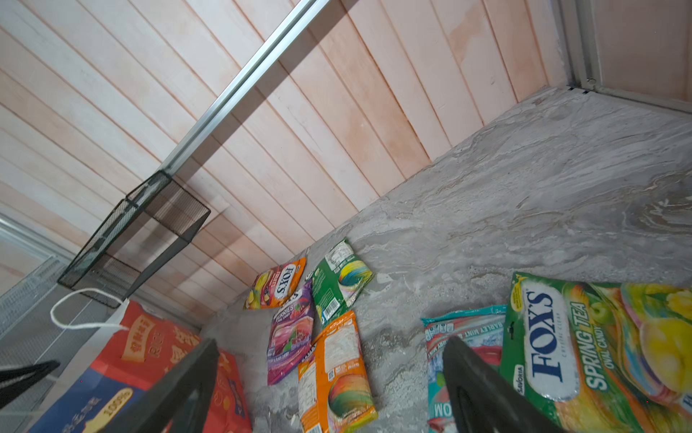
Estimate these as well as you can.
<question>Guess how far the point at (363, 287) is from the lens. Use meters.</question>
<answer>roughly 0.448 m</answer>
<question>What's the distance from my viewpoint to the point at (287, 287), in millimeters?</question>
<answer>roughly 579 mm</answer>
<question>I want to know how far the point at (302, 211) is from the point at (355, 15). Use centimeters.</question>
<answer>roughly 39.7 cm</answer>
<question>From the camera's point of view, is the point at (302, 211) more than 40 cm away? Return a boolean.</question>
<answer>true</answer>
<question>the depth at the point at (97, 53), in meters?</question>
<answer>roughly 0.455 m</answer>
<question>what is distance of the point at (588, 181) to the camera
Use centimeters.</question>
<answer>roughly 31.2 cm</answer>
